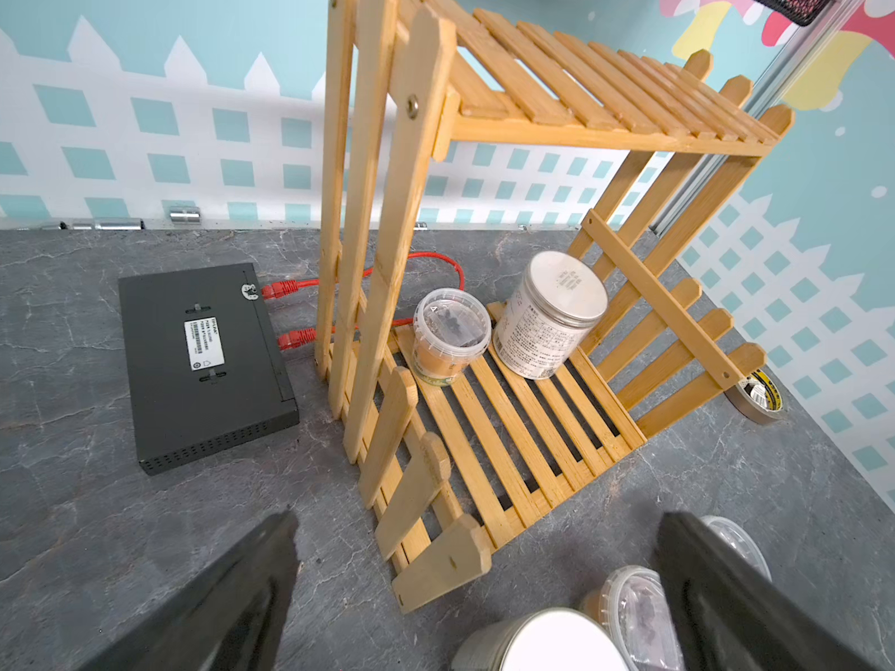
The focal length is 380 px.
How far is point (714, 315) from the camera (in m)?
0.334
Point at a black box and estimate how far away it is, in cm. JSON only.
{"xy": [208, 378], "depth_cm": 28.7}
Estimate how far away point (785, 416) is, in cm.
54.8
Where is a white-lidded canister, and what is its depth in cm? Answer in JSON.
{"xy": [555, 308], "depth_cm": 33.3}
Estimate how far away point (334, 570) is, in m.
0.265
